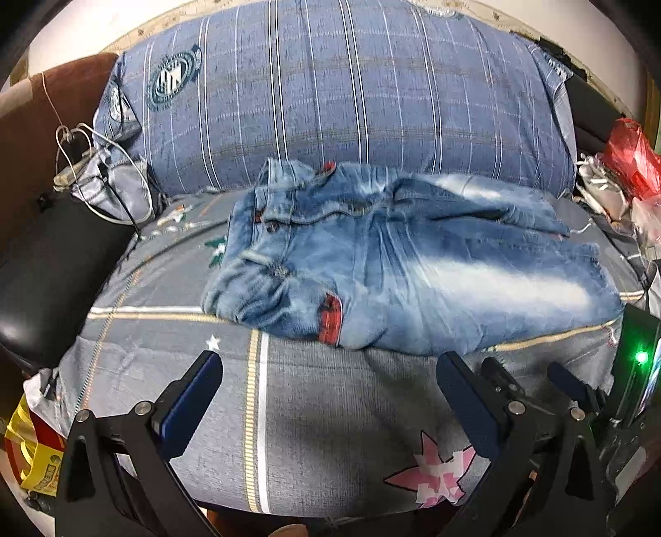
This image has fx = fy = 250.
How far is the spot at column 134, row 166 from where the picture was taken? 37.5 cm
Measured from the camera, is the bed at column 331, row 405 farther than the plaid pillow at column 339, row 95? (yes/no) no
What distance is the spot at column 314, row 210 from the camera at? 31.6 cm
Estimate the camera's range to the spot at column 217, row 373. 10.1 cm
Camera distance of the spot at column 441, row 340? 19.9 cm
